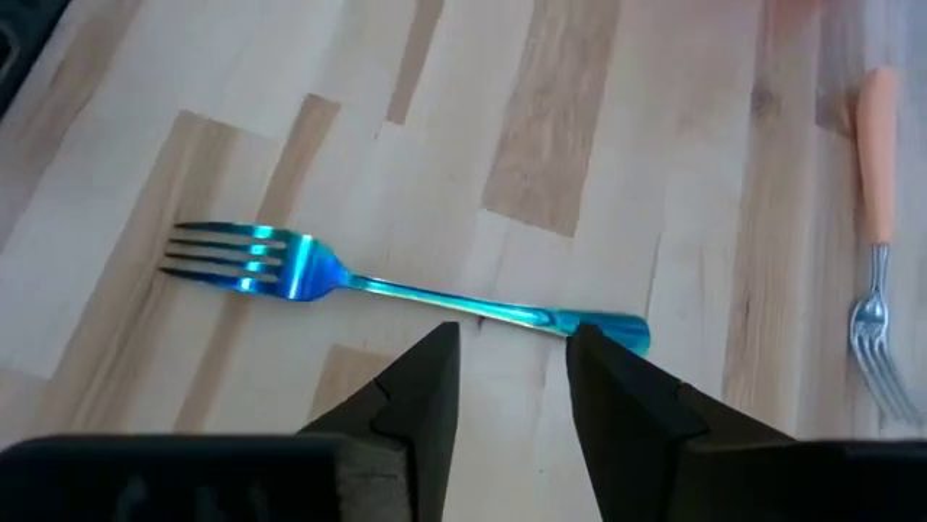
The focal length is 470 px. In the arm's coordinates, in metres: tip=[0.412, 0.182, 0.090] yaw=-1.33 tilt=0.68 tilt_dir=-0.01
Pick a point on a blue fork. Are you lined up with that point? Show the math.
Blue fork: pixel (262, 260)
Where the gripper would land if lowered vertically: (448, 369)
Offset right in the image ≈ -0.073 m
Offset up in the image ≈ 0.037 m
Image right, in the arm's axes = (cos(yaw), sin(yaw)) = (cos(-1.33), sin(-1.33)) = (0.238, -0.971)
Image up, in the arm's axes = (-sin(yaw), cos(yaw)) = (0.971, 0.238)
Move = offset right × image right + offset up × image up = -0.073 × (0.238, -0.971) + 0.037 × (0.971, 0.238) = (0.019, 0.080) m
Goal = tip + move = (0.412, 0.182) + (0.019, 0.080) = (0.431, 0.262) m
Distance to move = √(0.019² + 0.080²) = 0.082 m
Lined up (within 0.02 m)? 0.082 ≥ 0.02, so no
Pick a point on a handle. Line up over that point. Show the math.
Handle: pixel (877, 109)
Where the gripper would land if lowered vertically: (448, 369)
Offset right in the image ≈ 0.259 m
Offset up in the image ≈ 0.156 m
Image right, in the arm's axes = (cos(yaw), sin(yaw)) = (cos(-1.33), sin(-1.33)) = (0.238, -0.971)
Image up, in the arm's axes = (-sin(yaw), cos(yaw)) = (0.971, 0.238)
Move = offset right × image right + offset up × image up = 0.259 × (0.238, -0.971) + 0.156 × (0.971, 0.238) = (0.213, -0.214) m
Goal = tip + move = (0.412, 0.182) + (0.213, -0.214) = (0.625, -0.032) m
Distance to move = √(0.213² + (-0.214)²) = 0.302 m
Already lined up (within 0.02 m)? 0.302 ≥ 0.02, so no
